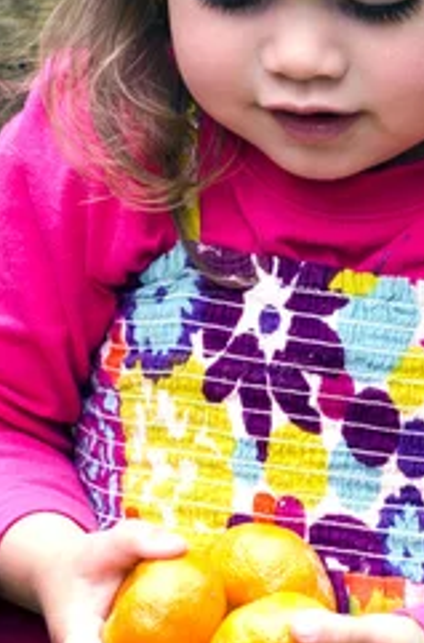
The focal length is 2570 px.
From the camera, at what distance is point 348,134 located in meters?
1.94

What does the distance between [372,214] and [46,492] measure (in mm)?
350

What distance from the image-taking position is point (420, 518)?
2036 mm

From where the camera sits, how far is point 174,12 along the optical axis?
78.2 inches

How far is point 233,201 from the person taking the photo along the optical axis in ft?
6.83

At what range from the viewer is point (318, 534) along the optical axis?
6.70ft

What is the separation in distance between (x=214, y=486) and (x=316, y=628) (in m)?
0.25

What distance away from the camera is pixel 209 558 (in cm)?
197

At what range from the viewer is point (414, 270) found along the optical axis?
2.01 metres

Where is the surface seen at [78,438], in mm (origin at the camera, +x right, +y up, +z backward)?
(-114, -100, -2203)

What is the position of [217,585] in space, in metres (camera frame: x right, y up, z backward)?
(0.00, -0.20, -1.94)

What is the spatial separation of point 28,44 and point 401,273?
628 mm

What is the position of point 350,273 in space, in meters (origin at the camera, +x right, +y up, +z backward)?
(0.11, 0.04, -2.02)

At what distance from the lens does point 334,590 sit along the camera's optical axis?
2.03m

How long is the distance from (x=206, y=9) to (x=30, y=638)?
1.82 ft

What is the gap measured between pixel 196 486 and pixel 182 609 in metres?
0.19

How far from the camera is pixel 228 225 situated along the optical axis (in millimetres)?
2075

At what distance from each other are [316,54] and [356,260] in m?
0.21
